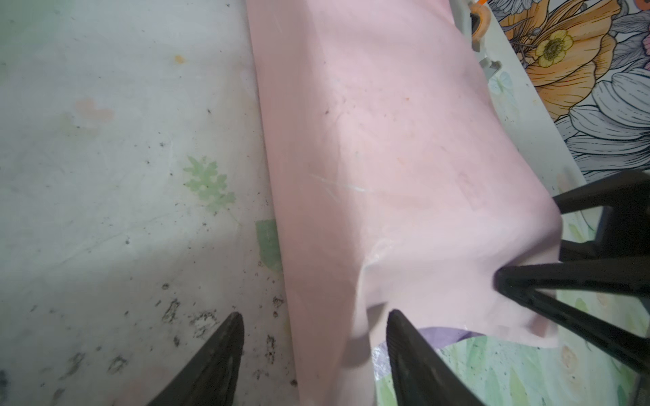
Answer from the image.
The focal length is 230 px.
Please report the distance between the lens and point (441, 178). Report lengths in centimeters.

9.7 cm

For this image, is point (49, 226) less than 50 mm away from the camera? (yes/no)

no

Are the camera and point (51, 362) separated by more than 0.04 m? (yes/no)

yes

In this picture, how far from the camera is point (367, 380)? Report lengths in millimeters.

89 mm

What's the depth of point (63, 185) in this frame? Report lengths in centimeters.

10.6 cm

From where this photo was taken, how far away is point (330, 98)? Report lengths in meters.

0.088 m

